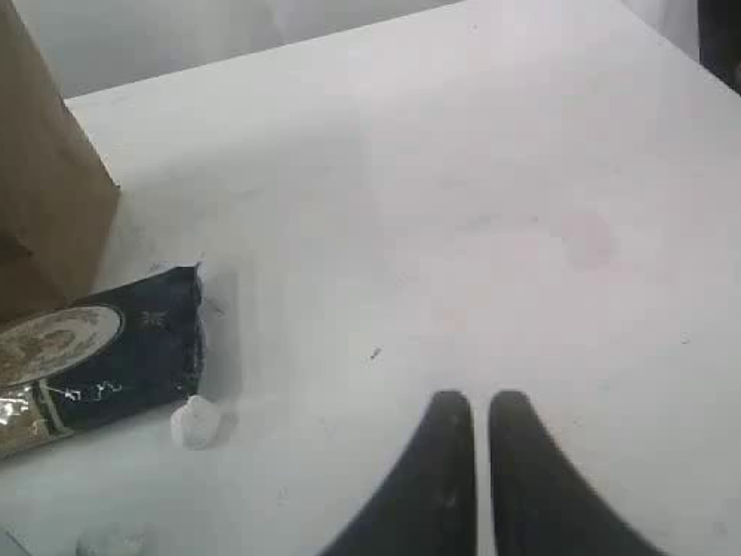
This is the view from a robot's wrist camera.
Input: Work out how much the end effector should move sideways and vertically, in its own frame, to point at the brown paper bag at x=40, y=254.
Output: left by 23.0 centimetres, then down by 6.7 centimetres
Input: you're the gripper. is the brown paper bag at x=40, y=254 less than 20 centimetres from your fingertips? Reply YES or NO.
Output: NO
